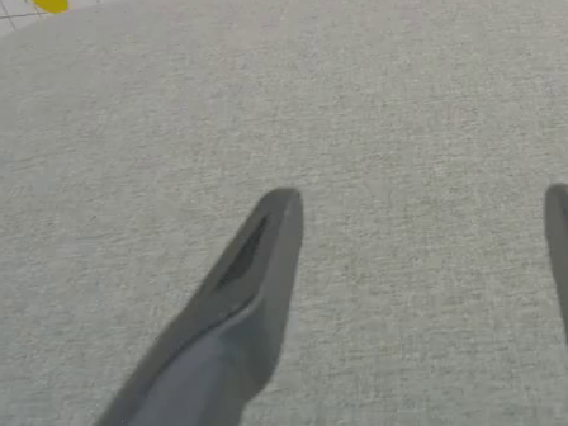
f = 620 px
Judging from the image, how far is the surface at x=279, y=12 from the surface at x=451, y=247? 222 millimeters.
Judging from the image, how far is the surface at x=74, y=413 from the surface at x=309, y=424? 77 millimeters.
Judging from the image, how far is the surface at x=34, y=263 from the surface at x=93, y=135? 79 millimeters.
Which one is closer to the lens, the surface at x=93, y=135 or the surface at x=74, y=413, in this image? The surface at x=74, y=413.
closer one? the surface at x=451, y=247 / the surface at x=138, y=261 The surface at x=451, y=247.
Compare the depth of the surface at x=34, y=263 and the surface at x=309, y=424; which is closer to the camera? The surface at x=309, y=424.
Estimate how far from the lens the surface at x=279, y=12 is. 377 millimeters.
